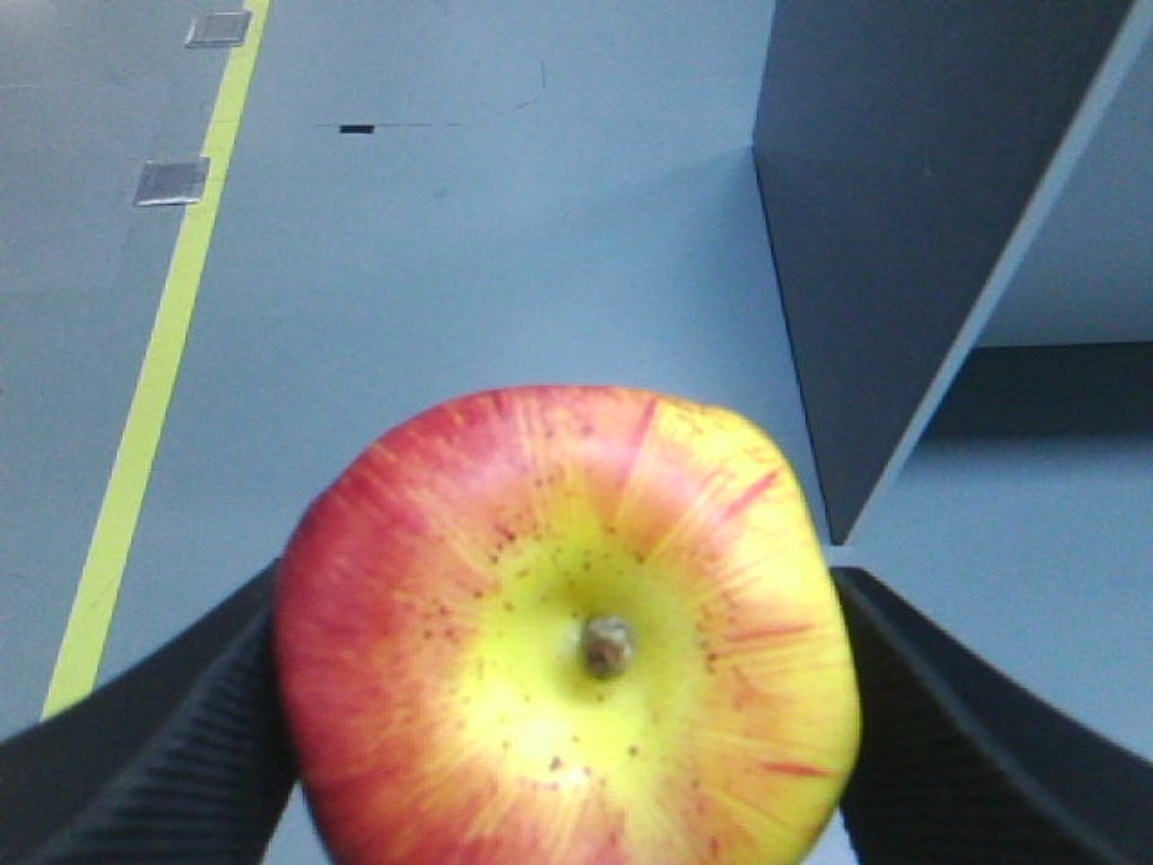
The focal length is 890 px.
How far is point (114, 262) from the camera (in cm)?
147.9
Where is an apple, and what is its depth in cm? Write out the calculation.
Pixel: (562, 644)
Edges: (274, 625), (842, 625)
Size in the image = 842 − 274 = 568 px
Actual size ≈ 6.4 cm
Depth = focal length × actual size / size in the image = 890 × 6.4 / 568 = 10.0 cm
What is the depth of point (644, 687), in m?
0.099
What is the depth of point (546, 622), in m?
0.100
